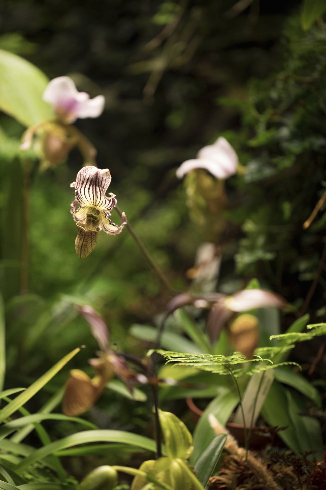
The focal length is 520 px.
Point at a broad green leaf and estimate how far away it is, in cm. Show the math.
Pixel: (85, 440)
Edges: (14, 468), (154, 441)
Span in pixels = sqrt((154 - 14)^2 + (468 - 441)^2) = 143 px
Real span ≈ 14.6 cm
Distance = focal length * real span / span in pixels = 520 * 14.6 / 143 = 53.1 cm
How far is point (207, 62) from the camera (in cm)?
109.0
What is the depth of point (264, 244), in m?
0.716
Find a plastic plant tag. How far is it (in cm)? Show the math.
Pixel: (253, 396)
Edges: (242, 423), (267, 369)
Span in pixels = sqrt((267 - 242)^2 + (423 - 369)^2) = 60 px
Real span ≈ 6.3 cm
Distance = focal length * real span / span in pixels = 520 * 6.3 / 60 = 54.6 cm
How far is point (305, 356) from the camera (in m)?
0.634
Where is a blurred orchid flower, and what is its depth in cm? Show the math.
Pixel: (225, 305)
Edges: (165, 311), (285, 300)
Span in pixels = sqrt((285 - 165)^2 + (311 - 300)^2) = 121 px
Real span ≈ 13.7 cm
Distance = focal length * real span / span in pixels = 520 * 13.7 / 121 = 58.9 cm
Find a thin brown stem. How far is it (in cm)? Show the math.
Pixel: (26, 229)
Edges: (24, 293), (27, 160)
Span in pixels = sqrt((27 - 24)^2 + (293 - 160)^2) = 133 px
Real span ≈ 20.0 cm
Distance = focal length * real span / span in pixels = 520 * 20.0 / 133 = 78.2 cm
